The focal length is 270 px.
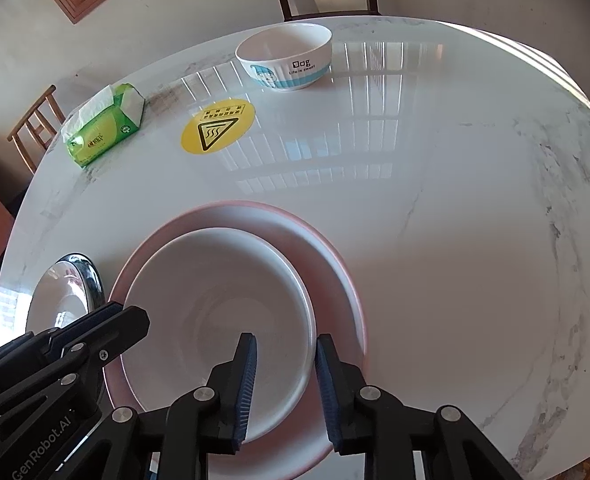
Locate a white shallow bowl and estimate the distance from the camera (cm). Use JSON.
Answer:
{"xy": [213, 308], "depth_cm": 16.9}

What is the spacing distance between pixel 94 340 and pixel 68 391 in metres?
0.046

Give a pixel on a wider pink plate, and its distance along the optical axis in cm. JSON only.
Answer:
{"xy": [329, 272], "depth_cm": 12.9}

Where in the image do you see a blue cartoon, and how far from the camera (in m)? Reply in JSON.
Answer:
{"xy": [265, 75], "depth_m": 0.265}

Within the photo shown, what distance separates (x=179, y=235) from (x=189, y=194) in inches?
5.08

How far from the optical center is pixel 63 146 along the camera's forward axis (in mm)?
453

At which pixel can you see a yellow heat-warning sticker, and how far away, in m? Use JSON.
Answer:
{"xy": [218, 126], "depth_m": 0.305}

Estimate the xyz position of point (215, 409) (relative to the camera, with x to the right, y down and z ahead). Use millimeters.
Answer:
(-24, 50, 68)

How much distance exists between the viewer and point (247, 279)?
6.34 inches

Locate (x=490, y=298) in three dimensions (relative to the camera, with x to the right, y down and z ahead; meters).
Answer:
(0.153, 0.040, 0.169)

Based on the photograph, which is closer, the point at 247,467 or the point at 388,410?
the point at 388,410

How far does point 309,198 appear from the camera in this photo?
0.769 feet

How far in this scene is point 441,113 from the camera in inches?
9.87

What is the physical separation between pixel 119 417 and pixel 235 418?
0.119ft

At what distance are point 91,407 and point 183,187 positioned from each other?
0.246 metres

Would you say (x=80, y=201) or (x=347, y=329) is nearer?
(x=347, y=329)

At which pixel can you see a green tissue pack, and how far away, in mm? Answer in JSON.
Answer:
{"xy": [102, 130], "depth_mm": 316}

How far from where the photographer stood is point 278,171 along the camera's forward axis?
9.97 inches

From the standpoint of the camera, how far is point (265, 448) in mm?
101

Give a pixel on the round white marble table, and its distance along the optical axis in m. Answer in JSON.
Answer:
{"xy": [462, 237], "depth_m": 0.194}

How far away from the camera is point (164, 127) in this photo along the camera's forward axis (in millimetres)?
335

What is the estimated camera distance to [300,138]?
267mm
